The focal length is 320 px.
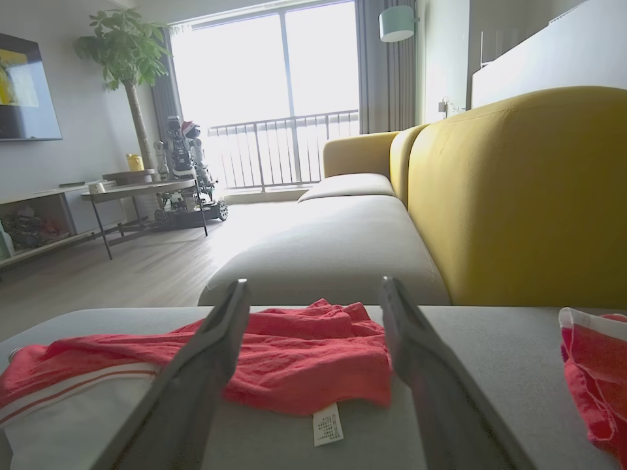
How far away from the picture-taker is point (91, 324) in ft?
1.774

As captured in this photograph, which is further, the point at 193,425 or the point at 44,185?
the point at 44,185

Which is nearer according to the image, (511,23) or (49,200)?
(511,23)

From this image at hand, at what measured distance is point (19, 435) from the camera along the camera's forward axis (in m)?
0.275

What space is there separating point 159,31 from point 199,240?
2828 mm

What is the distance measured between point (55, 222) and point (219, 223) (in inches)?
50.93

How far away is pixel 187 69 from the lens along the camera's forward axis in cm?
406.9

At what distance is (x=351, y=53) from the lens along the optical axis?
379.3cm

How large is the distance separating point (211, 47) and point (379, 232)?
13.374 feet

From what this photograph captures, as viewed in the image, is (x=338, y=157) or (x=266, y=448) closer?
(x=266, y=448)

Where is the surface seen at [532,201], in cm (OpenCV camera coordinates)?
(36.4, -5.6, 53.8)

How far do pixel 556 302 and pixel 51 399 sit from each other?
2.408 ft

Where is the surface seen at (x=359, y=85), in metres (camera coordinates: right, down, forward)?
(0.509, -1.649, 3.693)

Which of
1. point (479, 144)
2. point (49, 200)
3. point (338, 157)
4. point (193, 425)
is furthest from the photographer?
point (338, 157)

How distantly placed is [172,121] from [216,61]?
5.043ft

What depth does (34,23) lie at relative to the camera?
2.541 meters

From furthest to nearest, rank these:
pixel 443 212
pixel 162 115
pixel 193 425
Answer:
1. pixel 162 115
2. pixel 443 212
3. pixel 193 425

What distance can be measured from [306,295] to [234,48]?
4165mm

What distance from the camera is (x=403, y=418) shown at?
27.2cm

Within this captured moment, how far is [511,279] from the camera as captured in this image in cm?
57.0

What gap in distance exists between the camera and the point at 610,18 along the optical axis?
26.73 inches

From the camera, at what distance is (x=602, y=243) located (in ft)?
1.720

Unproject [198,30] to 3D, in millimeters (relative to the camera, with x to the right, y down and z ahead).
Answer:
(-1376, -2456, 4005)
